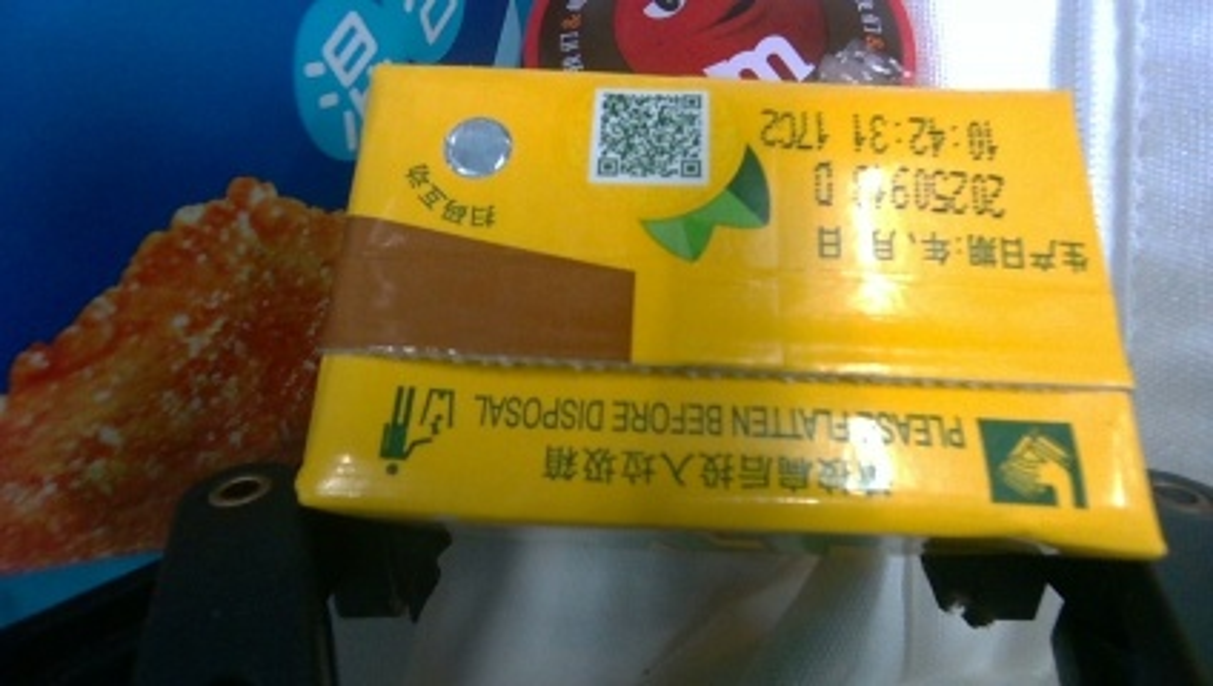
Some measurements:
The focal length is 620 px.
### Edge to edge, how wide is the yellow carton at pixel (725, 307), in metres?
0.050 meters

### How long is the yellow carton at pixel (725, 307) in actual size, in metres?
0.083 meters

